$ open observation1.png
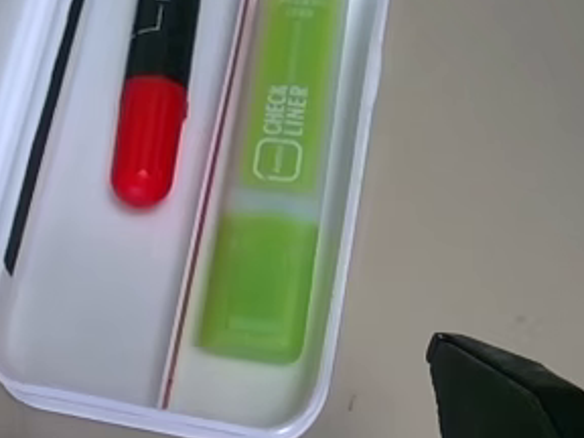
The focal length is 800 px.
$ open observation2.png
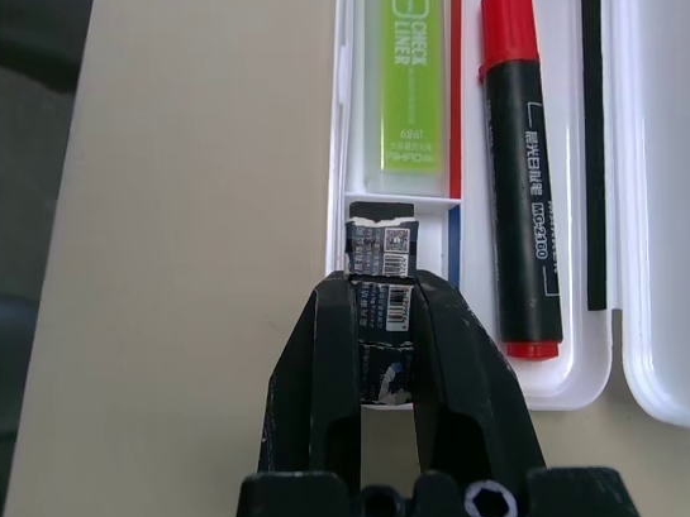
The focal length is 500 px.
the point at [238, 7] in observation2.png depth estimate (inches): 6.4
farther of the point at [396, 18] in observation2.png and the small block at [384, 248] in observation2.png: point at [396, 18] in observation2.png
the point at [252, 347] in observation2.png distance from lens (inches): 5.9
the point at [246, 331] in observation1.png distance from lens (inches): 7.9
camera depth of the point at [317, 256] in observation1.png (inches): 8.3
